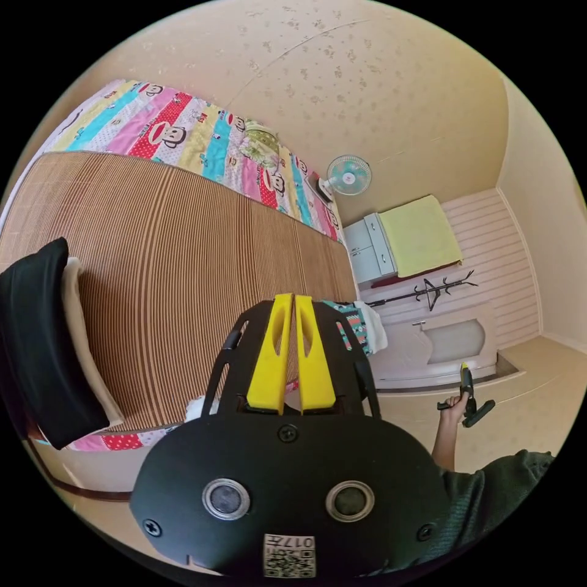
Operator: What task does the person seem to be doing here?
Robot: The exact task isn't clear, but someone seems to be using hand-held grippers by a bed, perhaps to tidy it.
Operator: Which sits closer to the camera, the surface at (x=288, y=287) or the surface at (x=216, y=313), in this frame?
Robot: The surface at (x=216, y=313)
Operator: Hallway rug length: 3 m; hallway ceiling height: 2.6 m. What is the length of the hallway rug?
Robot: The hallway rug is 3 m long.
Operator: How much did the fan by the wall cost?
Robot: The photo can't show what the fan cost, so I can't tell.
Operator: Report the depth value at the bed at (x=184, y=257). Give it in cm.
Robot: 42.8cm
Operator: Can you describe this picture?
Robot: It is a fisheye view of a bedroom, with a black gripper with yellow fingers in front of a bed with a brown striped mat and colorful cartoon-print fabric, and a fan, a cabinet and a door further back.
